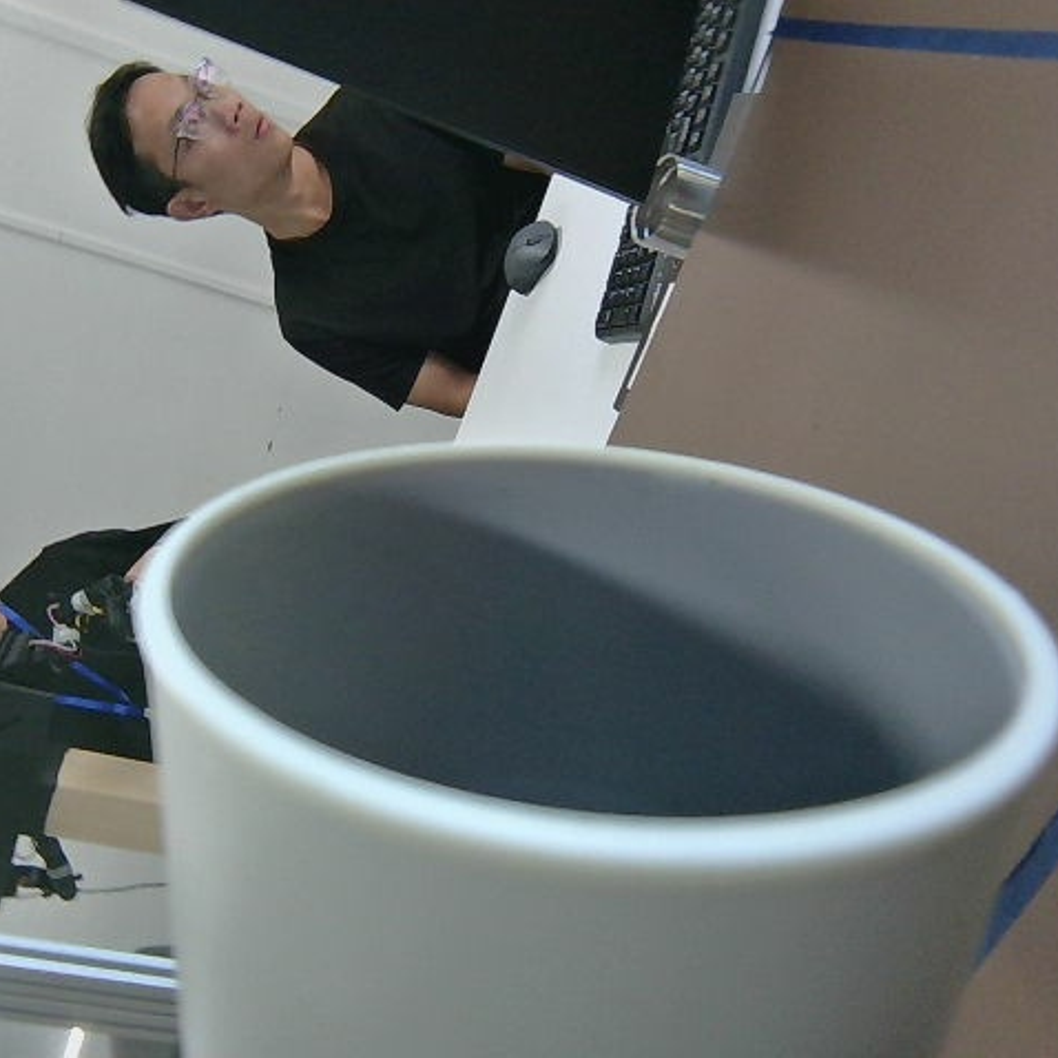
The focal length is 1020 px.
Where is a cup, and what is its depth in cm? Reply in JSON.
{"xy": [612, 753], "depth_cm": 14.5}
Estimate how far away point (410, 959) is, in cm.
7.9
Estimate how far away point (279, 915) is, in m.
0.085
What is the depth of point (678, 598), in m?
0.135
